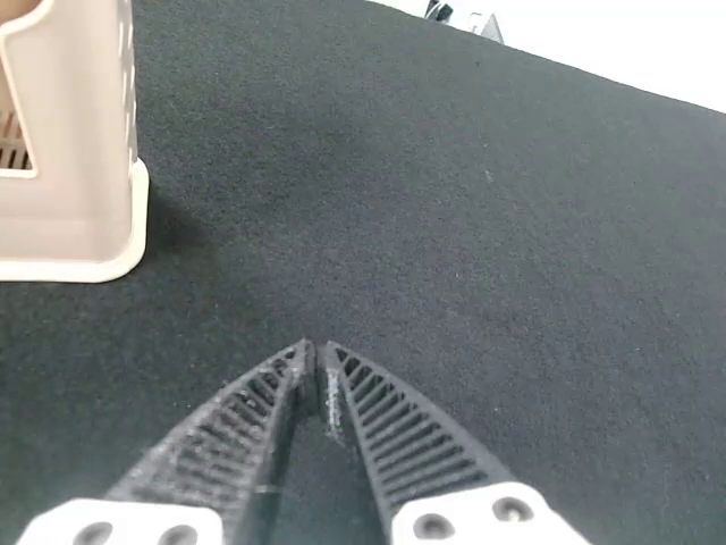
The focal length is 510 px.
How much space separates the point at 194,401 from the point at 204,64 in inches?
7.47

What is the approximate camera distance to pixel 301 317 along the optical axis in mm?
213

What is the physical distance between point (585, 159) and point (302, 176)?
19.6 centimetres

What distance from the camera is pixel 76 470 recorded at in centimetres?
16.3

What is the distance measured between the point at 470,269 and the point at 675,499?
0.129 meters

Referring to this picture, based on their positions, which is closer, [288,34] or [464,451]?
[464,451]

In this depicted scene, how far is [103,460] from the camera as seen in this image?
16.7 centimetres

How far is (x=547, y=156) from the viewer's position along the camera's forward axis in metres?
0.327

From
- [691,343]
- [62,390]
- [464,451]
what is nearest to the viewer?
[464,451]

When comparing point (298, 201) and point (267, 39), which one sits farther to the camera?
point (267, 39)

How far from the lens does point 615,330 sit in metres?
0.257

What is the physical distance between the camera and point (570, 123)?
1.169 feet

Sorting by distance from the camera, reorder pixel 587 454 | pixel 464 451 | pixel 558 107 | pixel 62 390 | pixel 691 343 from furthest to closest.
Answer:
pixel 558 107 > pixel 691 343 > pixel 587 454 > pixel 62 390 > pixel 464 451

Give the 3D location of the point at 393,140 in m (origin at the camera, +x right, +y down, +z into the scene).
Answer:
(0.021, -0.071, 0.291)

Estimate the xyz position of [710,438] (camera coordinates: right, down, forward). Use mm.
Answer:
(163, 80, 237)

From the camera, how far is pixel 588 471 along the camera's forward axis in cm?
21.1

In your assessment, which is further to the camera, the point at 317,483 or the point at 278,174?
the point at 278,174

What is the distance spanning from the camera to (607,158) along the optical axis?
0.346 meters

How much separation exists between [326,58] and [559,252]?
0.595 feet

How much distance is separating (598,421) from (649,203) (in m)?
0.169

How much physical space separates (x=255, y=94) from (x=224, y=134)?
0.038 meters

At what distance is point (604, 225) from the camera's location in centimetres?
30.3

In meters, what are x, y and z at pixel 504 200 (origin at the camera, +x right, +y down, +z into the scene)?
(0.083, -0.036, 0.289)
